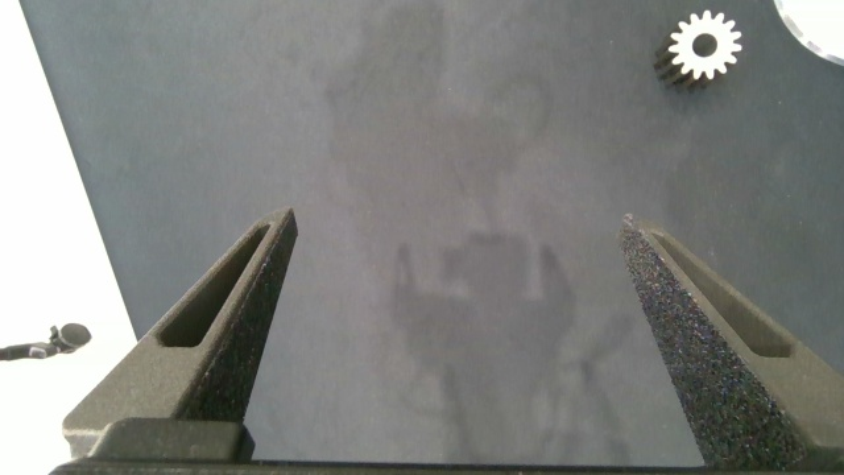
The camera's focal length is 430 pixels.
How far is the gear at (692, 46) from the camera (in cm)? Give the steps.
Physical size ≈ 4.0 cm
Edge pixels: (674, 31), (724, 72)
Size in pixels = √((724 - 674)² + (72 - 31)²) = 65 px
Distance from the camera = focal length · physical size / size in pixels = 430 · 4.0 / 65 = 26.5 cm
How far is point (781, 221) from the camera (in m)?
0.28
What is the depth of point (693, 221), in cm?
29.3
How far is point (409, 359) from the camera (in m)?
0.32
